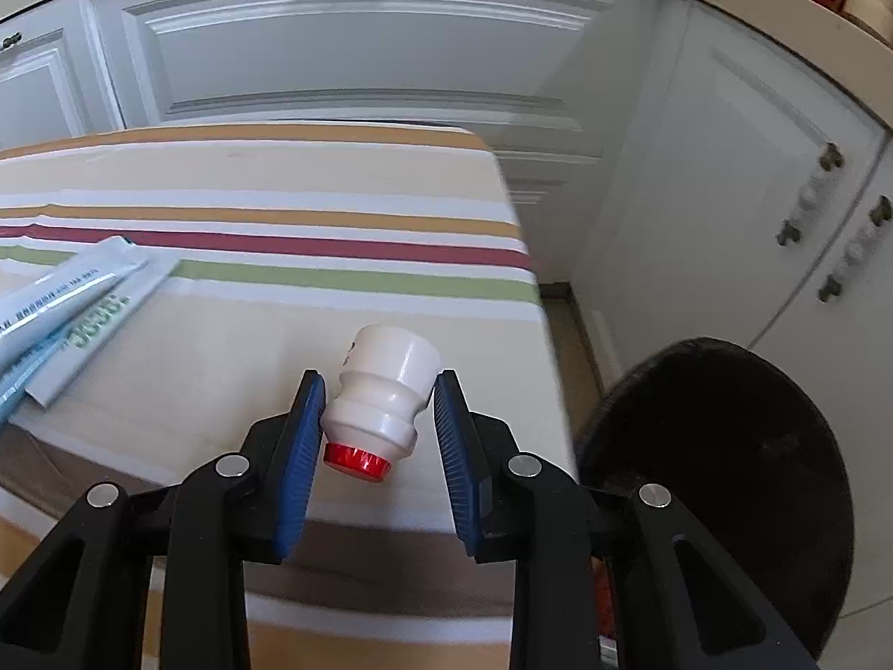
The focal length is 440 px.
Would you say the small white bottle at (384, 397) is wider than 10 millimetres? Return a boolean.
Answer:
true
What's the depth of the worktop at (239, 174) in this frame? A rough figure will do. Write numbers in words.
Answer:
two hundred forty-five millimetres
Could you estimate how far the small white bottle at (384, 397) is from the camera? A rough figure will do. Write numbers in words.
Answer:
one hundred five millimetres
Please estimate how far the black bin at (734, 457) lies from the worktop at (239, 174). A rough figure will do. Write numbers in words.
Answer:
four hundred thirty-two millimetres
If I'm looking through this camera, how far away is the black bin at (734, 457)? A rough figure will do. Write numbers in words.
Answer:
two hundred fifty millimetres
